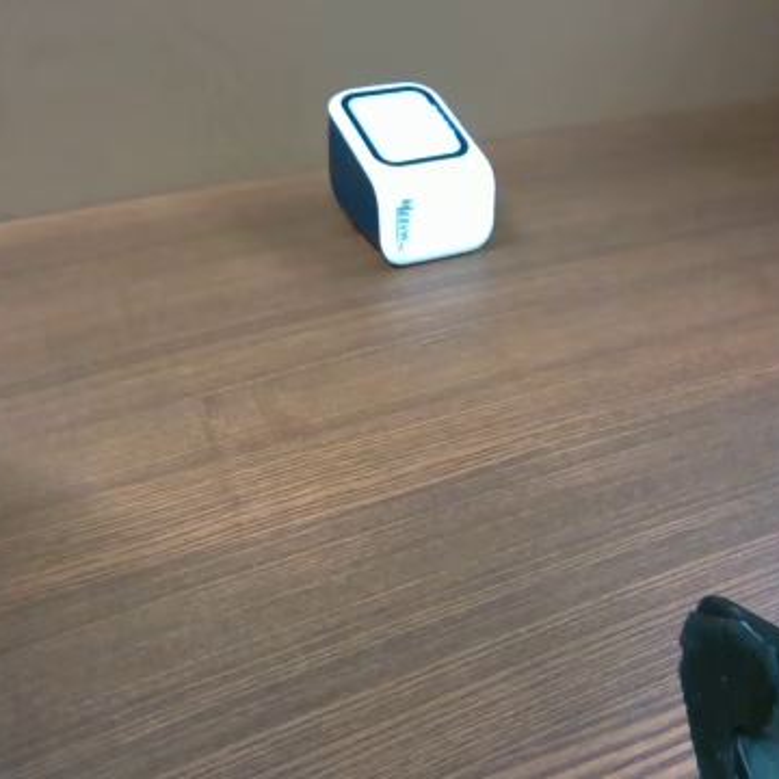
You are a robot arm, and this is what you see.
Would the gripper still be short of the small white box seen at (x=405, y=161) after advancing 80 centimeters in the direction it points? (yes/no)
No
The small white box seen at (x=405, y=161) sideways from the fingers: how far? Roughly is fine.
Right by 5 centimeters
